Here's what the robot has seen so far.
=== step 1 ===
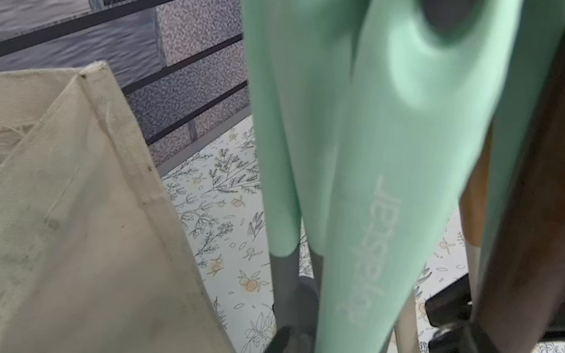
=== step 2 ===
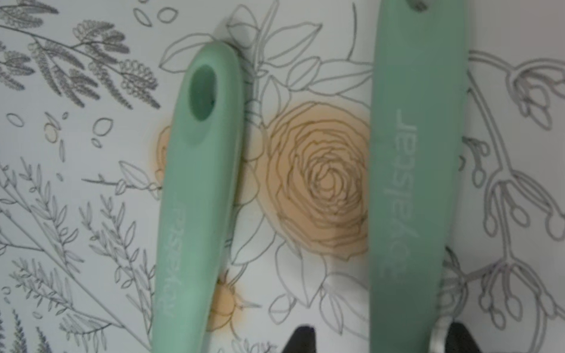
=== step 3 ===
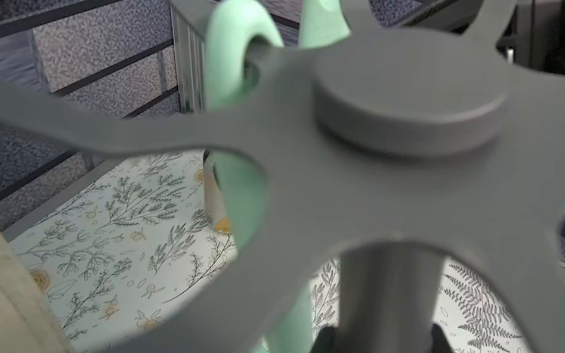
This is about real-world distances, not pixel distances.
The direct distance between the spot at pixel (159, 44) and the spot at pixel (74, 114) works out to 0.656 metres.
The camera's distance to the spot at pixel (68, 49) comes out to 0.560 metres.
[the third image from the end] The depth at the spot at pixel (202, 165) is 0.614 metres.
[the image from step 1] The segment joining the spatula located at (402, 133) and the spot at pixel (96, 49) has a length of 0.516 metres.
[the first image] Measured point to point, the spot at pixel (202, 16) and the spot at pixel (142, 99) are 0.134 metres apart.
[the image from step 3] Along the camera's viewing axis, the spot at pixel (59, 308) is 0.492 metres out.
